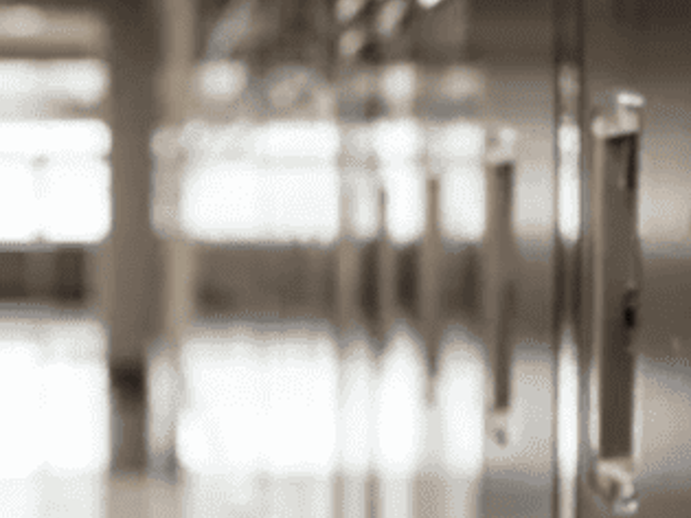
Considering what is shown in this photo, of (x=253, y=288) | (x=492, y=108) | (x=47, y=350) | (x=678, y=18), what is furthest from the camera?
(x=47, y=350)

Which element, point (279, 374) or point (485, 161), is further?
point (279, 374)

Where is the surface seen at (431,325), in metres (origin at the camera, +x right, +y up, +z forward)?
(0.10, -0.08, 1.80)

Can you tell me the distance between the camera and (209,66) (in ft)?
20.7

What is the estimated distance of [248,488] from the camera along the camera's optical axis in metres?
4.24

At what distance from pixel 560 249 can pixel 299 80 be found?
205cm

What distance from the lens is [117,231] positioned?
1328 cm

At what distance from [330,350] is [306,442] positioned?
0.39 meters

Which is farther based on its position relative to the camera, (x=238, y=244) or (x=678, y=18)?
(x=238, y=244)

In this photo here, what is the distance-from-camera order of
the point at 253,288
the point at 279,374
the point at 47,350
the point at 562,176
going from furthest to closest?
the point at 47,350 → the point at 253,288 → the point at 279,374 → the point at 562,176

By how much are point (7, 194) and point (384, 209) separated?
92.4 ft

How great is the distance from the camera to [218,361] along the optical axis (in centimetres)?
528

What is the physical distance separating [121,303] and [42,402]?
2187 millimetres

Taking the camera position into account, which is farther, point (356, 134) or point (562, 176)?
point (356, 134)

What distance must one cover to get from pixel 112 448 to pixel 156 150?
4524 mm

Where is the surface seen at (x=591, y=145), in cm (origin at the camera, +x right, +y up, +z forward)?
(17, 8, 109)

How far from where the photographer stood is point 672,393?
0.93m

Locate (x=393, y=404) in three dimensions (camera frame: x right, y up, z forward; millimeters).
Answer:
(63, -191, 2088)

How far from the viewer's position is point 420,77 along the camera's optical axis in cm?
184

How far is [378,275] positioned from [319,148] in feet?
2.41

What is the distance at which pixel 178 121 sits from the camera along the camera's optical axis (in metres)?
9.56

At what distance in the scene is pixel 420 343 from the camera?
1883mm

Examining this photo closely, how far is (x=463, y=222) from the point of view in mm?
1600
